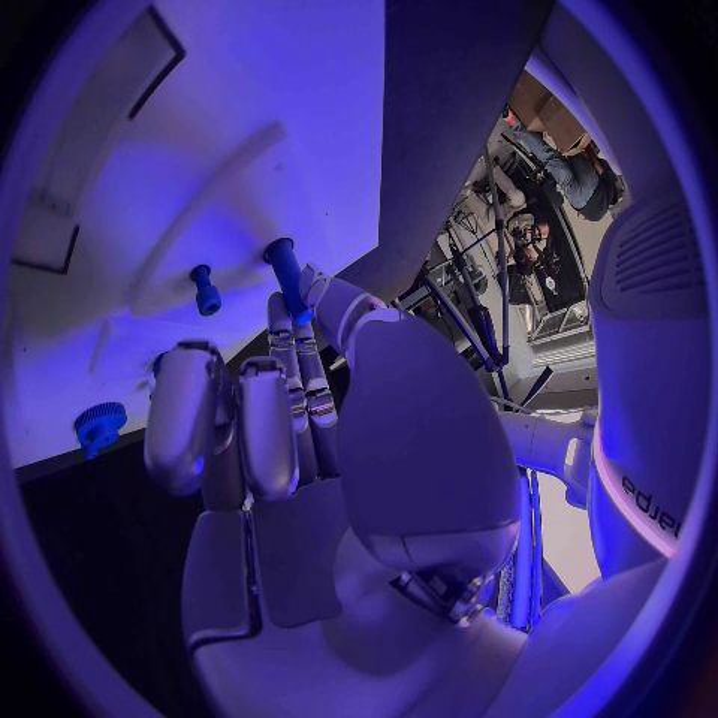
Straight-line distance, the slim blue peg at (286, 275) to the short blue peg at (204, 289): 0.048 m.
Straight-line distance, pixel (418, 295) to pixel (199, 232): 1.288 m.
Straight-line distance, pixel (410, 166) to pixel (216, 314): 0.178 m.
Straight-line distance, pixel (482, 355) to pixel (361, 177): 0.619 m.
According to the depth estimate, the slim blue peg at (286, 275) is 0.113 m from the camera.
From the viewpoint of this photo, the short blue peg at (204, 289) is 0.086 m away.
